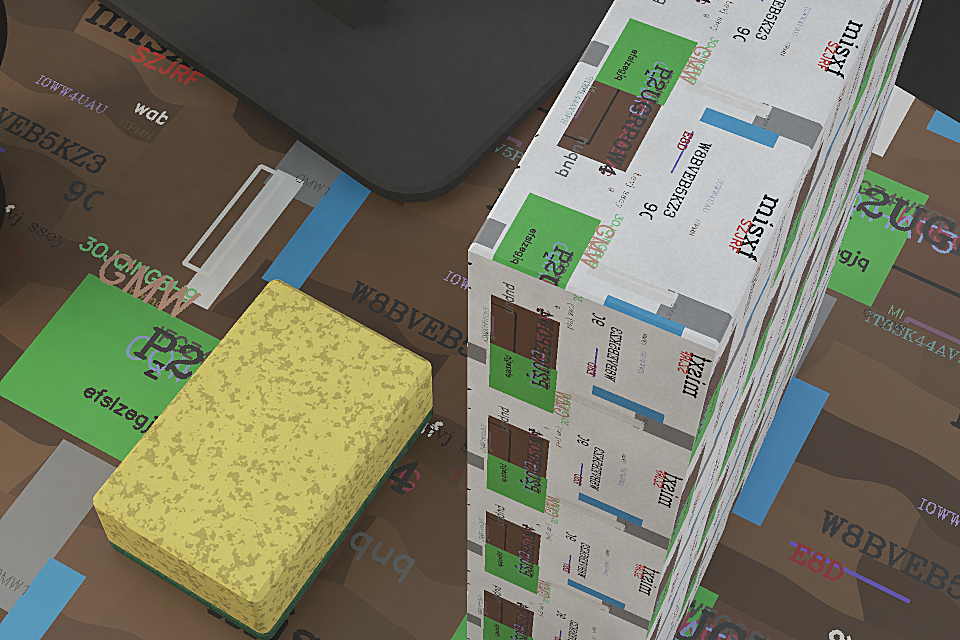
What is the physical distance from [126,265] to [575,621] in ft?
0.942

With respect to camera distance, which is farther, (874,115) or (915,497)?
(915,497)

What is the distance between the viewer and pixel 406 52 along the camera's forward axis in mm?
726

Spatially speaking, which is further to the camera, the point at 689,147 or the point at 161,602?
the point at 161,602

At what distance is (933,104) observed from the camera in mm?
564

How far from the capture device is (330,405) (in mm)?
605

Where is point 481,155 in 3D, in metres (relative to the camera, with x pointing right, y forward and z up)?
(0.001, 0.701, 0.067)

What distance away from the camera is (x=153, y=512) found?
58.3cm

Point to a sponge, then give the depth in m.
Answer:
(267, 457), 0.594 m

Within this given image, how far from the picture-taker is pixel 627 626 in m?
0.457

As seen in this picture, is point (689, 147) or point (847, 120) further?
point (847, 120)

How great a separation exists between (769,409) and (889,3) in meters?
0.225

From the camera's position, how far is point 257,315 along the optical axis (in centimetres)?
62.4

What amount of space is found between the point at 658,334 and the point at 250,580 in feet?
0.900

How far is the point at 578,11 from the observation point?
738 mm

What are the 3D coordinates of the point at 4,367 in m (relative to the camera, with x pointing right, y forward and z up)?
(-0.182, 0.656, -0.018)

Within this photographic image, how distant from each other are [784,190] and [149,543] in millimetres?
309

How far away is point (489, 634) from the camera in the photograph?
0.509m
